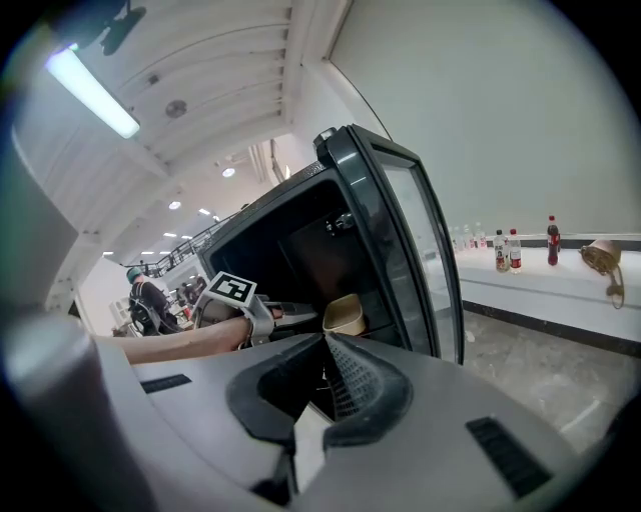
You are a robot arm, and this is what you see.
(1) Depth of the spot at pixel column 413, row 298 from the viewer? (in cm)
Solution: 21.0 centimetres
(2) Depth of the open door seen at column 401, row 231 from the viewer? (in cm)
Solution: 18.5 centimetres
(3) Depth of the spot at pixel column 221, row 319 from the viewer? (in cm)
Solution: 19.2 centimetres
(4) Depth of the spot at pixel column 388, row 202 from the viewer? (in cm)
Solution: 18.0 centimetres
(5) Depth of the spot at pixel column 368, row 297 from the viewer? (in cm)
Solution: 63.3 centimetres
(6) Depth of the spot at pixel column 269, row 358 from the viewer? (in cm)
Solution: 6.6 centimetres
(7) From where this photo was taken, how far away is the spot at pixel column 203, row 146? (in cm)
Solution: 177.6 centimetres
